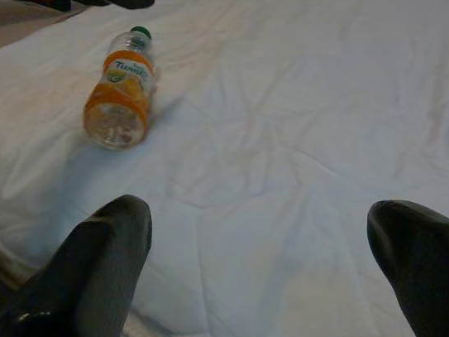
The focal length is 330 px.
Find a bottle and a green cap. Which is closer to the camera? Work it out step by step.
Bottle: pixel (117, 104), depth ≈ 32.1 cm
Green cap: pixel (140, 29), depth ≈ 43.6 cm
Comparison: 32.1 < 43.6
Answer: bottle
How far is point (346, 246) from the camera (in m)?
0.24
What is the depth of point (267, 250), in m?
0.25
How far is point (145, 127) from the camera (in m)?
0.34
